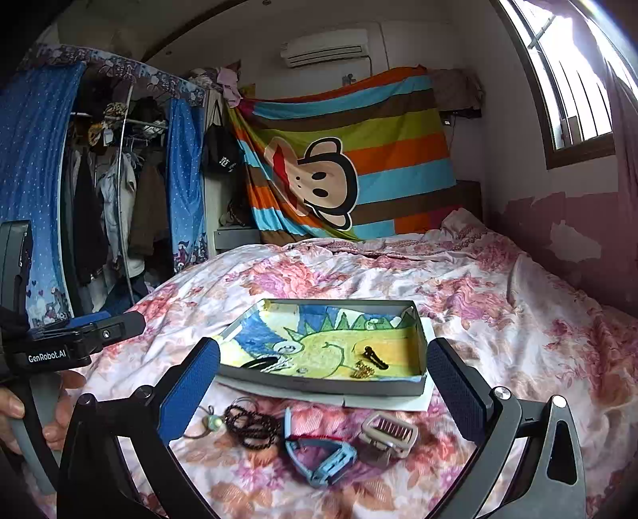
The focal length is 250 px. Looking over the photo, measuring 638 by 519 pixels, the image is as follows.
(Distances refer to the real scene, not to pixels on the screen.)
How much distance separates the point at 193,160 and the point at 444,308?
1422 mm

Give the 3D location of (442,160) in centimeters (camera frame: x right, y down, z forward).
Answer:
(86.7, -77.1, 146.1)

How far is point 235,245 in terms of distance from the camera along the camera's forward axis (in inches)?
61.34

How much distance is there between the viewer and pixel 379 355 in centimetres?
37.8

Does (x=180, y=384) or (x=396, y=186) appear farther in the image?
(x=396, y=186)

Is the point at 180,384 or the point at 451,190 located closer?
the point at 180,384

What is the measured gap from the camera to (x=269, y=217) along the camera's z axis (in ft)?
4.755

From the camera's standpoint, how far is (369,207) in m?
1.657

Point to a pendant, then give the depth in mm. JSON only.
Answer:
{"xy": [213, 422], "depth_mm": 259}

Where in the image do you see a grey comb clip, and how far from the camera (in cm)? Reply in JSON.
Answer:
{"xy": [388, 431], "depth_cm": 21.3}

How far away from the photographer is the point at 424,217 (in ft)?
5.145

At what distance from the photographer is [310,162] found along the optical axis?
163.0 cm

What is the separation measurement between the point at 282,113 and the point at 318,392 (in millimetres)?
1833

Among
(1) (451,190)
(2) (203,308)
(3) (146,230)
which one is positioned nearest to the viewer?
(2) (203,308)

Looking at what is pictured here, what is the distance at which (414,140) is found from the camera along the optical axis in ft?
4.916

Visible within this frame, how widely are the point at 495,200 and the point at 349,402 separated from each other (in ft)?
5.835

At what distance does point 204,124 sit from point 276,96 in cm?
98.7

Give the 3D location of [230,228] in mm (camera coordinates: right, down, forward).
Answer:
(-610, -276, 1576)

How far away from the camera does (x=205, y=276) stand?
2.220ft
